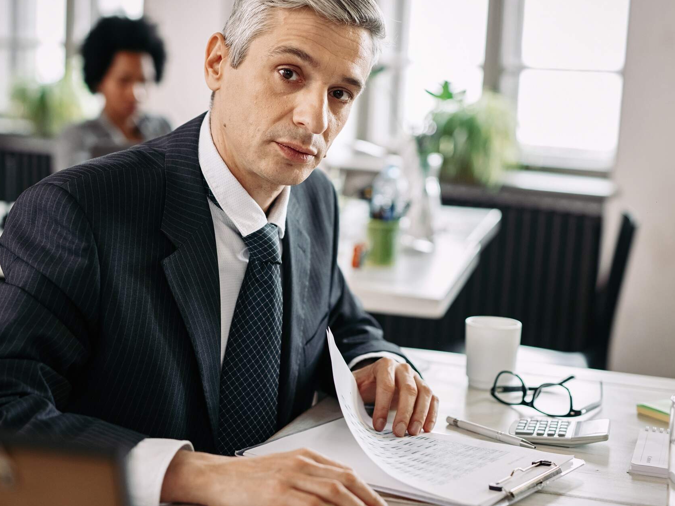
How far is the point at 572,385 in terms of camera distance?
1.55m

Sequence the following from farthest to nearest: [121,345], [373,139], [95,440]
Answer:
[373,139] → [121,345] → [95,440]

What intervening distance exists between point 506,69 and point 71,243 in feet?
13.1

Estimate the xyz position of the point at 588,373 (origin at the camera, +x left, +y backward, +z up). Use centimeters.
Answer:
(-50, -163, -24)

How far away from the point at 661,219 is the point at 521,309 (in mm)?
833

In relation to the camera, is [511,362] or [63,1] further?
[63,1]

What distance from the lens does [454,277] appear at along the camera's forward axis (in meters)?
2.56

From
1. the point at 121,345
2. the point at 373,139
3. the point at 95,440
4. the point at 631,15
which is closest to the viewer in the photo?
the point at 95,440

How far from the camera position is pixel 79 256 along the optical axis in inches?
43.6

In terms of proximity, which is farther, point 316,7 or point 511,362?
point 511,362

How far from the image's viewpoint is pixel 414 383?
132cm

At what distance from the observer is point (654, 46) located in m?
3.98

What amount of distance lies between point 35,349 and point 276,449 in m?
0.35

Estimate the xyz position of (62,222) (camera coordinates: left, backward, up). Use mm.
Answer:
(384, -1129, 42)

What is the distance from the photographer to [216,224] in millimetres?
1308

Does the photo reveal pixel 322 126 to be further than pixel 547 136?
No

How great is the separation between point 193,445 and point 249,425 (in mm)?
111

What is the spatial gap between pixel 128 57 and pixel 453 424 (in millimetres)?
3057

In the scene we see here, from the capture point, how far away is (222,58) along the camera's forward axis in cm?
138

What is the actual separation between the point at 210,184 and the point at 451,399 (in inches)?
22.6

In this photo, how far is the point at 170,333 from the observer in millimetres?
1193

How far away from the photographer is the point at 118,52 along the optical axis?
389 cm

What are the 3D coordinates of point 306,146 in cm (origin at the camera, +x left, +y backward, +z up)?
(5, -129, 17)
